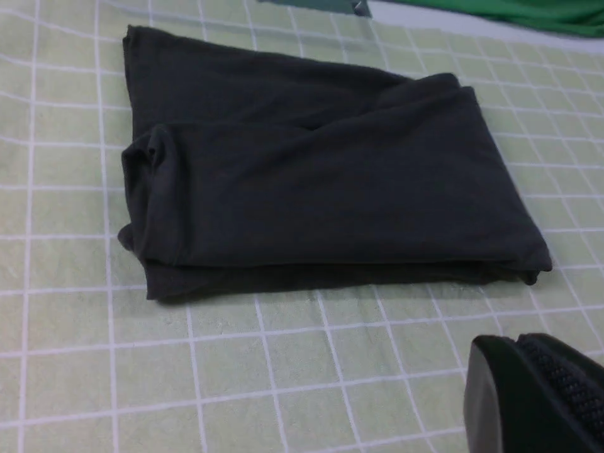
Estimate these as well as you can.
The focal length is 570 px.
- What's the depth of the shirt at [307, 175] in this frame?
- approx. 40.8 centimeters
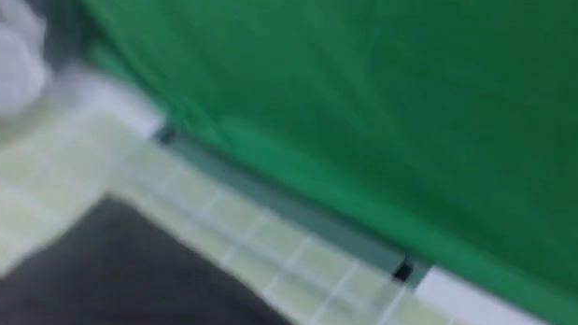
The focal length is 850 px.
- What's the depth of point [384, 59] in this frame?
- approx. 68.5 centimeters
